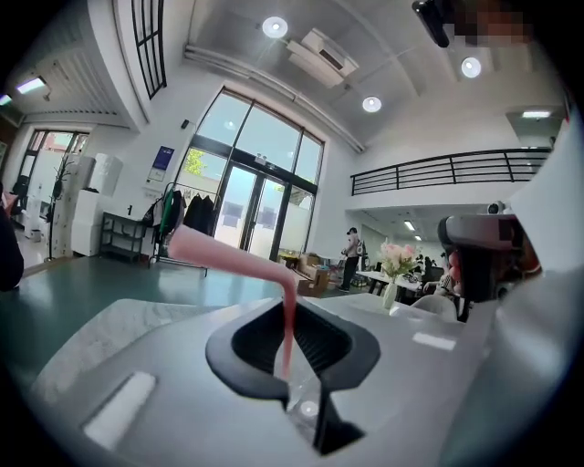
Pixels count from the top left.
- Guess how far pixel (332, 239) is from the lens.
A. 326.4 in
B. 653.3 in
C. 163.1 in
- C.
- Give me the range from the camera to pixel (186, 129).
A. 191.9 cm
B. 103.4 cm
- A.
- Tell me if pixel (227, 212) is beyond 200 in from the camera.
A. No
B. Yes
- A.
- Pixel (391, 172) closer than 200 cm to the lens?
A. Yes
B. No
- B.
